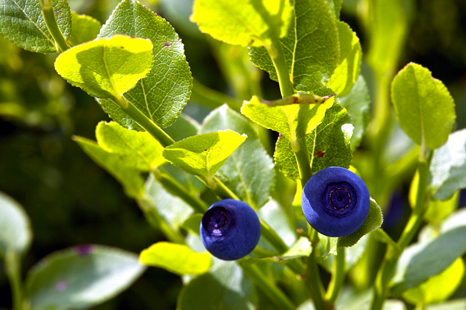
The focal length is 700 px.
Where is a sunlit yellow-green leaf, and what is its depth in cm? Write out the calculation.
Position in the image: (106, 65)
Endpoints: (58, 71), (152, 57)
Span in the image = √((152 - 58)² + (71 - 57)²) = 95 px
Real span ≈ 1.1 cm
Depth = focal length × real span / span in the image = 700 × 1.1 / 95 = 8.1 cm
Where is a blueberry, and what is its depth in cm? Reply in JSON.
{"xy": [335, 202], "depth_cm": 8.0}
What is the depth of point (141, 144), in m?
0.095
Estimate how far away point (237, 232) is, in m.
0.087
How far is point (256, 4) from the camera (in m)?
0.072
